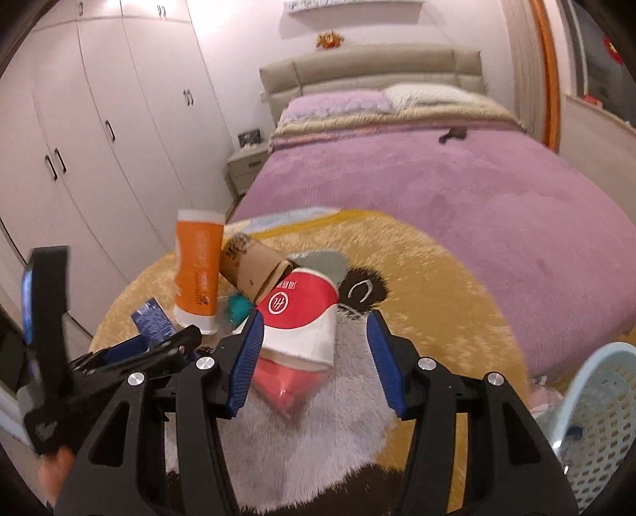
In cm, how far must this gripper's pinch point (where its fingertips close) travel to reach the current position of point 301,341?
4.5

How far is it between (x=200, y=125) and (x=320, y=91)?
3.257 feet

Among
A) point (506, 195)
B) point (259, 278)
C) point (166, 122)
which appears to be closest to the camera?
point (259, 278)

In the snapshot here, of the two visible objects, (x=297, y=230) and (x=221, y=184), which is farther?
(x=221, y=184)

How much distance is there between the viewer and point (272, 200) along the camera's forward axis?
2.915 feet

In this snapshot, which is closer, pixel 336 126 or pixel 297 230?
pixel 297 230

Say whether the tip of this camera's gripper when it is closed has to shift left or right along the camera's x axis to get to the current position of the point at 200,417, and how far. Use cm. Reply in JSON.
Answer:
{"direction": "left", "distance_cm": 3.3}

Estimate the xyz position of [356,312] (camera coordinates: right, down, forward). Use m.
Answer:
(0.036, 0.051, 0.224)

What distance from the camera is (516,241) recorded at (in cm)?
46.6

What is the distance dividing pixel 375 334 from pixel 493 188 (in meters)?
0.828

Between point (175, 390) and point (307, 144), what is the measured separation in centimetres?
147.2

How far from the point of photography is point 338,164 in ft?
3.331

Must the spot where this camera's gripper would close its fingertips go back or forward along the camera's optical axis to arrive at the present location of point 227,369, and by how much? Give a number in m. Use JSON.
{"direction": "back", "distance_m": 0.055}

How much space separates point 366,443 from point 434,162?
3.235 ft

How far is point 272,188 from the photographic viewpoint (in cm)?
97.3

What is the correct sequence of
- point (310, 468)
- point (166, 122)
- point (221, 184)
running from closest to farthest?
1. point (310, 468)
2. point (166, 122)
3. point (221, 184)

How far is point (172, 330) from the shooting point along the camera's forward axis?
18.2 centimetres

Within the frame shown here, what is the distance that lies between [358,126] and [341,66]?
751mm

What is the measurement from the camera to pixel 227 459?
144 mm

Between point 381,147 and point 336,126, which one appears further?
point 336,126

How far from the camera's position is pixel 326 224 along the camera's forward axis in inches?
12.88

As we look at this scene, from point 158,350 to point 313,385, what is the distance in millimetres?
122

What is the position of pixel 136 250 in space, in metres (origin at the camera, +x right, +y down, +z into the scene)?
(-0.941, -0.041, 1.023)

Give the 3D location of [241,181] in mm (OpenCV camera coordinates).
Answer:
(-680, -677, 2031)

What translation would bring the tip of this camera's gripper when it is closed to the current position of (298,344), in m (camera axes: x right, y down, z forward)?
(-0.015, 0.024, 0.035)

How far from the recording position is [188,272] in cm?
20.8

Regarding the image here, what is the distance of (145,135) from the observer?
104.4cm
